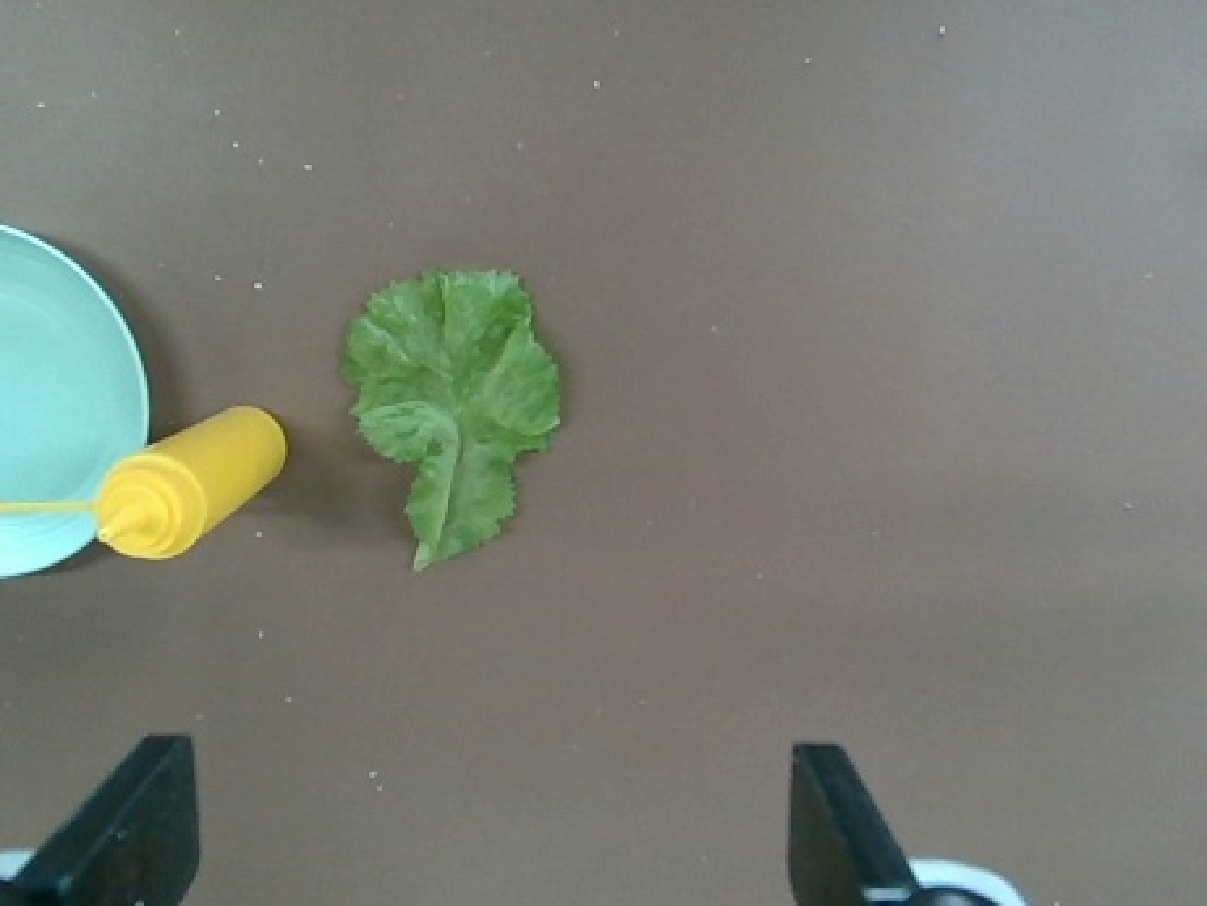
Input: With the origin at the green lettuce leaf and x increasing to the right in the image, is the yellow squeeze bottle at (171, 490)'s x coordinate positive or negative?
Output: negative
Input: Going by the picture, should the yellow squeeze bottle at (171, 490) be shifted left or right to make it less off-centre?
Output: right
